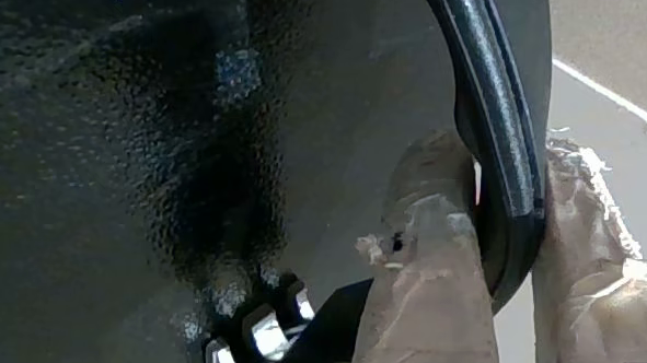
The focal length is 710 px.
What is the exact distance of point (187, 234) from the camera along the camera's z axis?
0.120 meters

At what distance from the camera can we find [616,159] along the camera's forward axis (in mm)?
416

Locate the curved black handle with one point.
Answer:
[471,24]

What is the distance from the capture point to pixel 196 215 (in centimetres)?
12.0

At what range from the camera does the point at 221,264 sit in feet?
0.429
